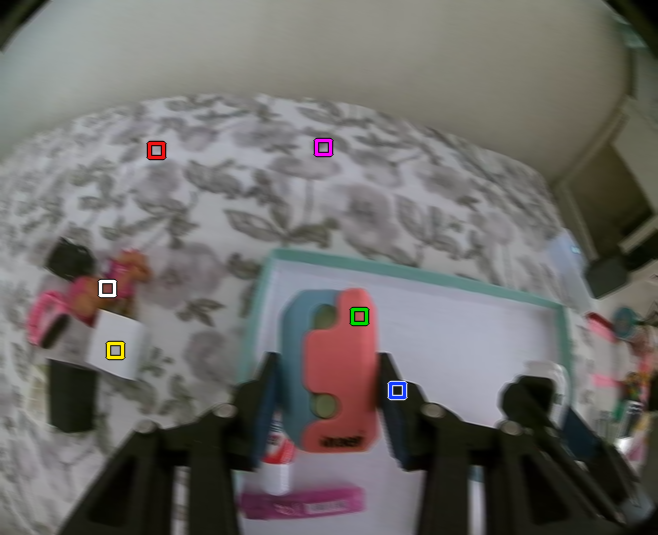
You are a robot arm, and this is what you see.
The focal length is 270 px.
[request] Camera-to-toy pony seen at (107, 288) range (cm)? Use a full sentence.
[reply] From the viewpoint of this photo, the toy pony seen at (107, 288) is 15.8cm away.
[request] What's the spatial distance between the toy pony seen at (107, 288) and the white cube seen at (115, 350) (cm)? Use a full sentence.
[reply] The Euclidean distance from the toy pony seen at (107, 288) to the white cube seen at (115, 350) measures 5.3cm.
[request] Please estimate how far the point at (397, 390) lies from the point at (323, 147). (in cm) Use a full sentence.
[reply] Going straight from the point at (397, 390) to the point at (323, 147) covers 26.8cm.
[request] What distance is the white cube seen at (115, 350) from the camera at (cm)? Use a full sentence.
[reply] The distance from the camera to the white cube seen at (115, 350) is 13.7cm.
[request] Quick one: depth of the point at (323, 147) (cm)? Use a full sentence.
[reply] The estimated depth of the point at (323, 147) from the camera is 28.4cm.
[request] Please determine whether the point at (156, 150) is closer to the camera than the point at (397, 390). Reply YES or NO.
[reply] NO
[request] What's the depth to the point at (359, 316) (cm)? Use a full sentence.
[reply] The camera sees the point at (359, 316) at a depth of 10.7cm.
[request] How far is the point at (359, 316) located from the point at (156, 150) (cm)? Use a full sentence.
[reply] The 3D distance between the point at (359, 316) and the point at (156, 150) comes to 31.5cm.
